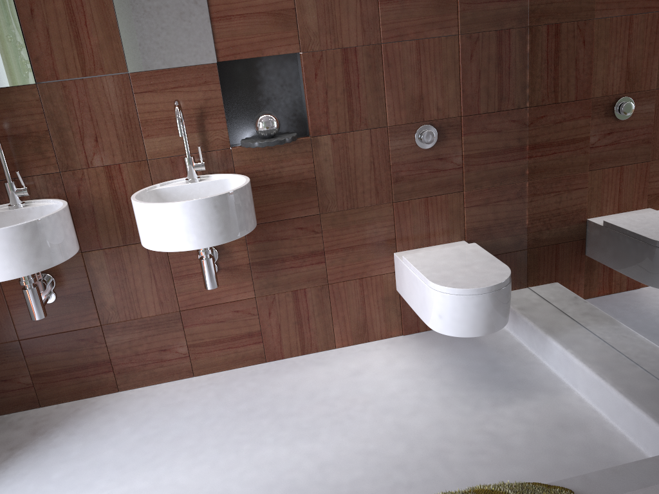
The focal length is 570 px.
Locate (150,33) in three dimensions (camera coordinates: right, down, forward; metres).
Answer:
(-0.64, -0.76, 2.03)

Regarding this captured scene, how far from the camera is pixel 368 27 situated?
217 centimetres

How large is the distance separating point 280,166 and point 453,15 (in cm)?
90

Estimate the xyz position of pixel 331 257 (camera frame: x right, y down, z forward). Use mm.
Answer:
(10, 45, 2432)

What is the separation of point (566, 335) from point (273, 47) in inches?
62.1

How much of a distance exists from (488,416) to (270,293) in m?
0.99

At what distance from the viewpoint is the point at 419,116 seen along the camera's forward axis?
2316 millimetres

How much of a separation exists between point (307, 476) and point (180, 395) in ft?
2.51

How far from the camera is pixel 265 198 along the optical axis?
230 centimetres

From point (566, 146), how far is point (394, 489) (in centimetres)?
139

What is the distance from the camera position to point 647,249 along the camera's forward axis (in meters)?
1.83

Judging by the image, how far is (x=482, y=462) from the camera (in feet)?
5.89

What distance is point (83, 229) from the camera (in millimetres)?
2192

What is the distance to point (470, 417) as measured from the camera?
6.61 feet

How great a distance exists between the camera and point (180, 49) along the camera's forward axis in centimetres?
206

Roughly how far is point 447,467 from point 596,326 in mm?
849

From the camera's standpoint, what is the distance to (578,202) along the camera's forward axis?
215cm

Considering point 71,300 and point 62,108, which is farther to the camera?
point 71,300

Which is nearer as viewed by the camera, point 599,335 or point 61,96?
point 61,96

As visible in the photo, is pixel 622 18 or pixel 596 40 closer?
pixel 622 18

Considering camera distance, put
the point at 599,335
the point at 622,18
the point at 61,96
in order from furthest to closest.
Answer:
the point at 599,335
the point at 61,96
the point at 622,18

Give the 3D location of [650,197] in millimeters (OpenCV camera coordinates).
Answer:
(1004, -156, 1782)

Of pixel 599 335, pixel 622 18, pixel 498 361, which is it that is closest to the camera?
pixel 622 18
